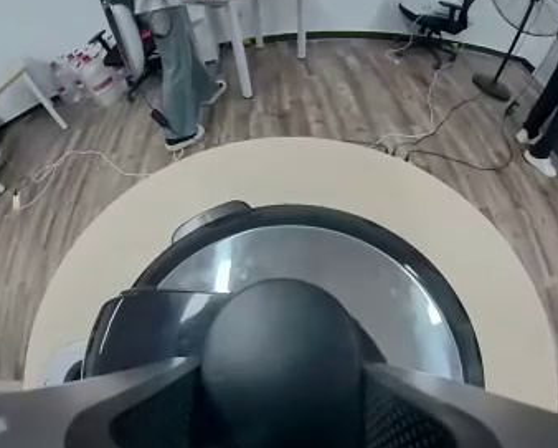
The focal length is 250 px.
- depth of the spot at pixel x=137, y=116: 196 cm.
- additional distance the spot at pixel x=357, y=38 beyond the spot at pixel x=207, y=123: 56 cm.
- front-most of the spot at pixel x=118, y=238, the spot at pixel x=238, y=65: The spot at pixel x=118, y=238.
